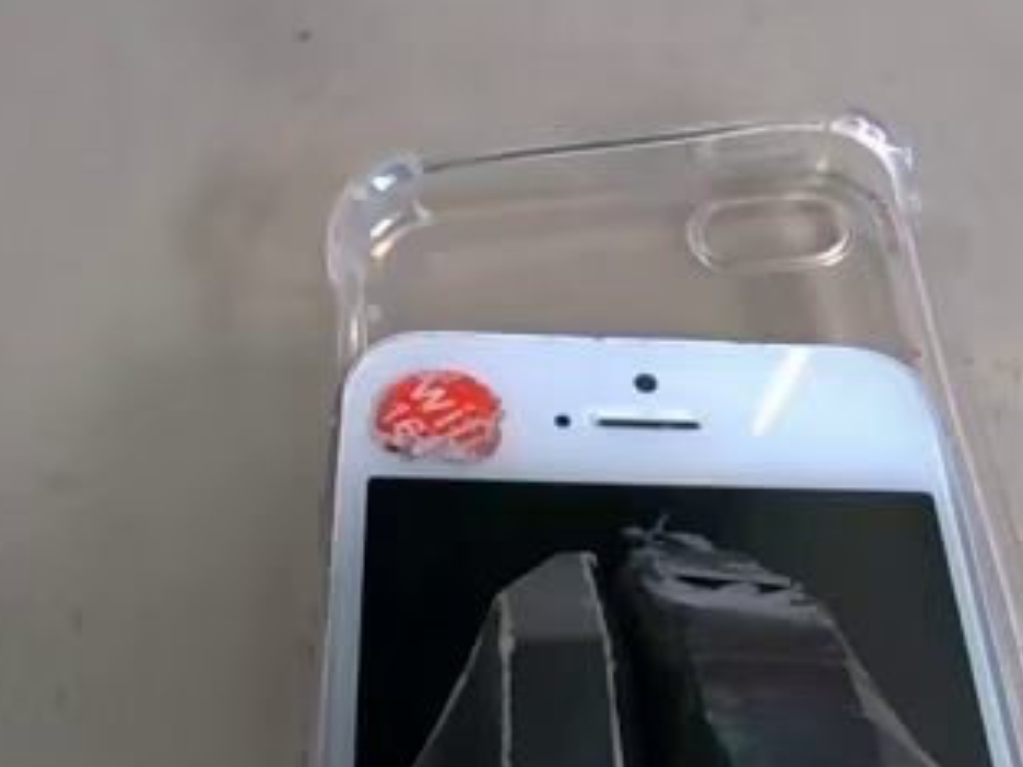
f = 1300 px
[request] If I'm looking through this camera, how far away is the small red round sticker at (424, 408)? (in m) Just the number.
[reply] 0.123
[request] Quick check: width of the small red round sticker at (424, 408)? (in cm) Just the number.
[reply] 1.2
